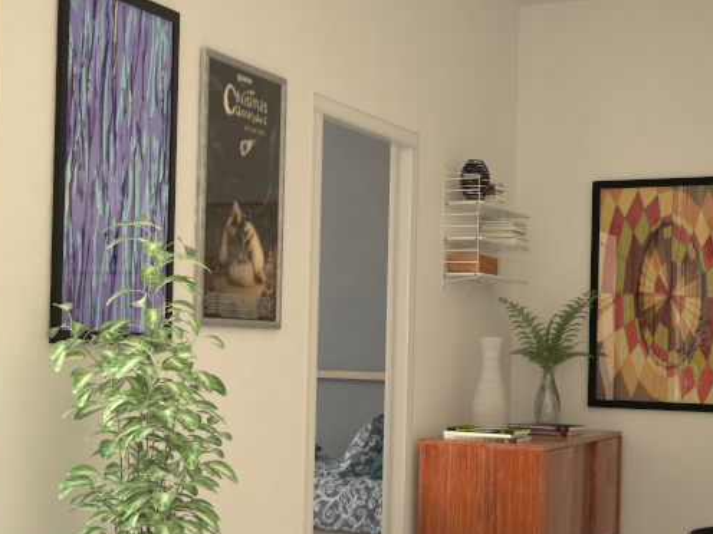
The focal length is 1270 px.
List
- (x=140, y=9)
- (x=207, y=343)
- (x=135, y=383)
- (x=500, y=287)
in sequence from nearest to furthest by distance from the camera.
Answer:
(x=135, y=383) < (x=140, y=9) < (x=207, y=343) < (x=500, y=287)

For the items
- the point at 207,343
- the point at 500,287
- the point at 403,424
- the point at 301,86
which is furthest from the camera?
the point at 500,287

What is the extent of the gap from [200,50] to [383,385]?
129 inches

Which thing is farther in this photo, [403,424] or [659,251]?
[659,251]

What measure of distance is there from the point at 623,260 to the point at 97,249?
3.55 meters

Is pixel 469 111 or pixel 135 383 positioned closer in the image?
pixel 135 383

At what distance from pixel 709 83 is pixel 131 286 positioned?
367 centimetres

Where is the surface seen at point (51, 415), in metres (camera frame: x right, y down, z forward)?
(-0.80, 0.39, 3.31)

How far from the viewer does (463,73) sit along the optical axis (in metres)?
6.01

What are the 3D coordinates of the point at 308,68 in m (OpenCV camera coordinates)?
(-0.18, -0.71, 4.63)

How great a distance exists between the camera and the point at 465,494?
5.32m

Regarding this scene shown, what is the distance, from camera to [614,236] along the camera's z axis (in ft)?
21.0

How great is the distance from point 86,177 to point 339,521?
9.81ft

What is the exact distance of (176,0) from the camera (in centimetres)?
386

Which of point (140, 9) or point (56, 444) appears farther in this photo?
point (140, 9)

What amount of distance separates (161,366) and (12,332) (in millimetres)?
439

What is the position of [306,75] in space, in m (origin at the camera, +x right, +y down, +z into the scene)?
(-0.18, -0.69, 4.61)

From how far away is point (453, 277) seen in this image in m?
5.89

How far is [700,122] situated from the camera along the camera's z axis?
629cm

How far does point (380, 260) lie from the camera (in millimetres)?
6987

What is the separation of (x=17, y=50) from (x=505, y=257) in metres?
3.71

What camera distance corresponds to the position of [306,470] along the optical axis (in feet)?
15.0

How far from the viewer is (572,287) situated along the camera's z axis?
651cm
